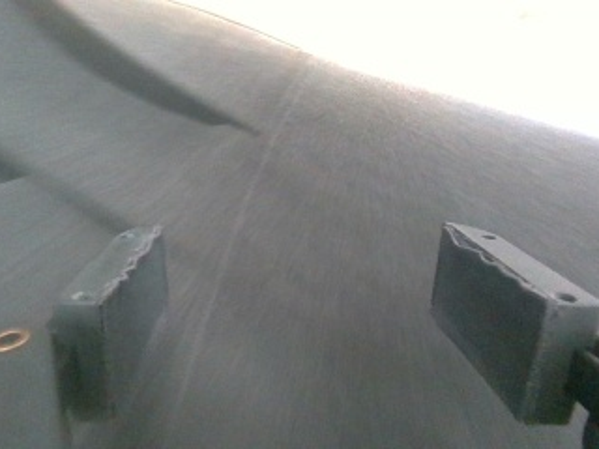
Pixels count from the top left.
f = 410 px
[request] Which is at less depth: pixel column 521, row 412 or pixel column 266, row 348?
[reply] pixel column 521, row 412
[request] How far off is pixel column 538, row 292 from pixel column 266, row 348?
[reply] approx. 103 millimetres
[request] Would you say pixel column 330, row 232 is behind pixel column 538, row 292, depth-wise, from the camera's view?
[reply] yes
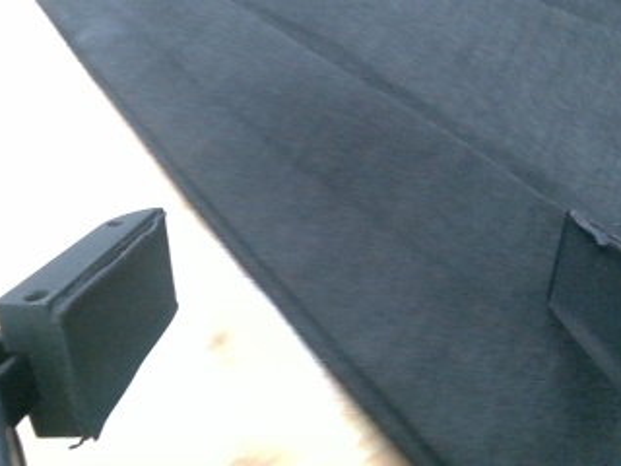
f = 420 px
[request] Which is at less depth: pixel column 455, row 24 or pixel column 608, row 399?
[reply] pixel column 608, row 399
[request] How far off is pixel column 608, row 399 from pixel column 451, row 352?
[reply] approx. 33 millimetres
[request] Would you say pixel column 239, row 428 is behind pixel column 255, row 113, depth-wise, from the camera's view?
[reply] no
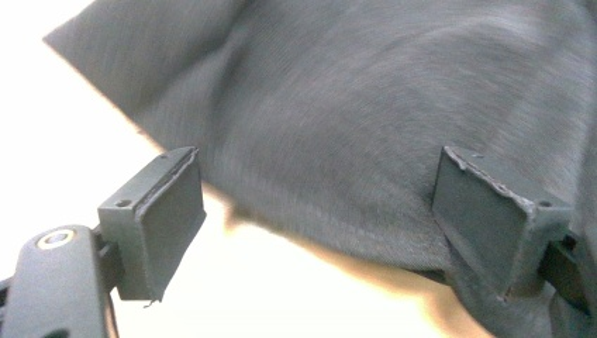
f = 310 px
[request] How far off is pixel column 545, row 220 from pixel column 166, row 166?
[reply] approx. 91 millimetres
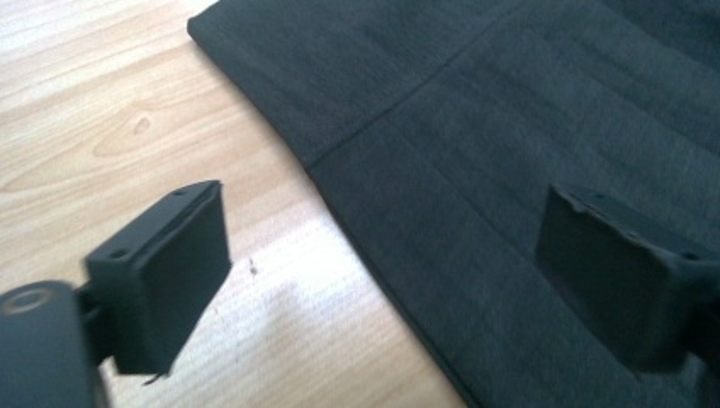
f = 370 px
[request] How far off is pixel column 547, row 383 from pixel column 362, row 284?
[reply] approx. 78 millimetres
